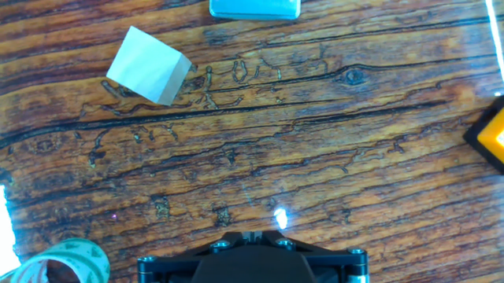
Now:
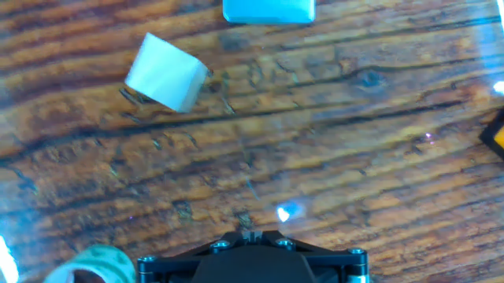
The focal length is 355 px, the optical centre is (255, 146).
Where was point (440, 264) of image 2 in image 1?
[421, 264]
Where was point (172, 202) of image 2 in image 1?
[150, 196]
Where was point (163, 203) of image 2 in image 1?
[141, 197]
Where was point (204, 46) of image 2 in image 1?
[189, 41]
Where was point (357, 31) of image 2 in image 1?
[343, 29]
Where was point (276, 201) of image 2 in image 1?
[256, 197]
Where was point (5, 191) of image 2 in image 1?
out of view
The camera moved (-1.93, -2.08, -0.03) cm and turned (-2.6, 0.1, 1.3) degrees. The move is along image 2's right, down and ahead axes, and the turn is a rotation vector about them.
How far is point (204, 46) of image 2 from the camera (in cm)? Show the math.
In image 1: (189, 41)
Lens distortion: small
Without the rotation = (189, 41) rotated by (2.6, -0.1, -1.3) degrees = (185, 25)
Parallax in y = 25 − 46 = -21 px
Pixels from centre = 25 − 146 = -121 px
Depth = (focal length × move down − pixels from centre × move ahead) / parallax = (355 × (-2.08) − (-121) × (-0.03)) / (-21) = (-738.4 − 3.63) / (-21) = -742.03 / (-21) = 35.3 cm
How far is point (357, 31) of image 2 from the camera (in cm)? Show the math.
In image 1: (343, 29)
Lens distortion: small
Without the rotation = (343, 29) rotated by (2.6, -0.1, -1.3) degrees = (341, 9)
Parallax in y = 9 − 31 = -22 px
Pixels from centre = 9 − 146 = -137 px
Depth = (focal length × move down − pixels from centre × move ahead) / parallax = (355 × (-2.08) − (-137) × (-0.03)) / (-22) = (-738.4 − 4.11) / (-22) = -742.51 / (-22) = 33.8 cm
